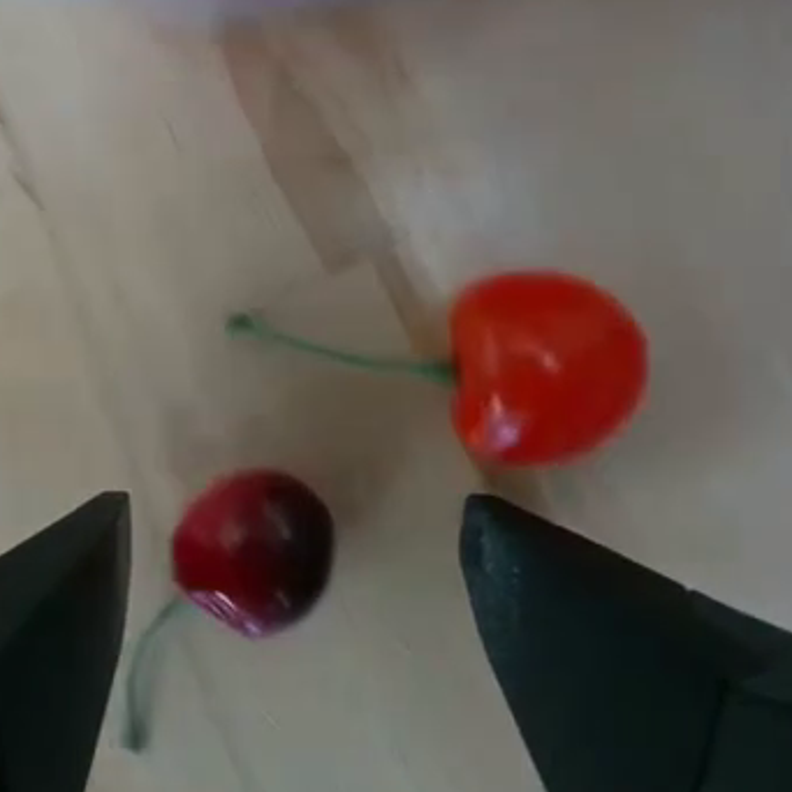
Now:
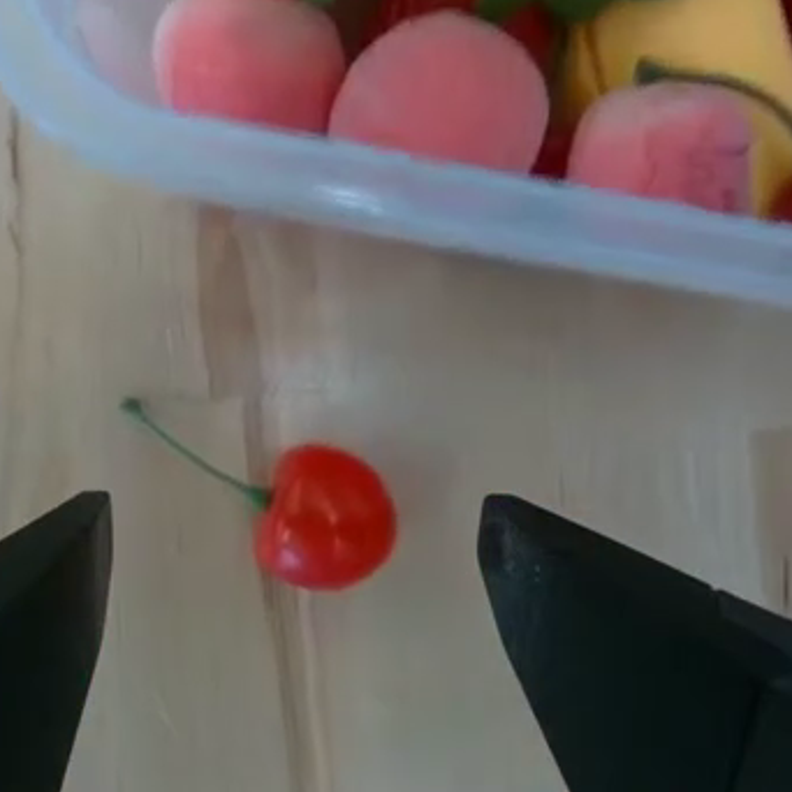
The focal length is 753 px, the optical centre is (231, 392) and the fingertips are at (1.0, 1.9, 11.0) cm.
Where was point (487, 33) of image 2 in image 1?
out of view
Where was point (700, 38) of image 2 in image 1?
out of view
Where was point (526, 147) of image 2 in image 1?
out of view
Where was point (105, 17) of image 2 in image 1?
out of view
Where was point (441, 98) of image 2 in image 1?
out of view
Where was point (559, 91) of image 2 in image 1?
out of view
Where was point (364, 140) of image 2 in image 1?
out of view
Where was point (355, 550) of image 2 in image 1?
[596, 391]
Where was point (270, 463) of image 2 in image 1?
[439, 324]
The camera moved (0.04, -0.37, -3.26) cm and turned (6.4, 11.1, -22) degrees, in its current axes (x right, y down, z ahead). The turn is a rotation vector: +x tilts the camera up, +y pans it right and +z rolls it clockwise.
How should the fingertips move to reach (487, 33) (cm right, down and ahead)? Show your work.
Same point in image 1: out of view, so can't triangulate
Depth by eye ≈ 11.2 cm
Right of the camera = (x − centre x) × depth / focal length = (487 − 231) × 11.2 / 753 = 3.8 cm
Down from the camera = (y − centre y) × depth / focal length = (33 − 392) × 11.2 / 753 = -5.3 cm
Offset = (right, down, depth) − fingertips = (3.8, -5.3, 11.2) − (1.0, 1.9, 11.0) = (2.8, -7.2, 0.2) cm
Between the fingers? no
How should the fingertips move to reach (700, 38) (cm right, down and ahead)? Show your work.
Same point in image 1: out of view, so can't triangulate
Depth by eye ≈ 11.8 cm
Right of the camera ≈ 7.5 cm
Down from the camera ≈ -5.6 cm
Offset = (right, down, depth) − fingertips = (7.5, -5.6, 11.8) − (1.0, 1.9, 11.0) = (6.5, -7.5, 0.8) cm
Between the fingers? no
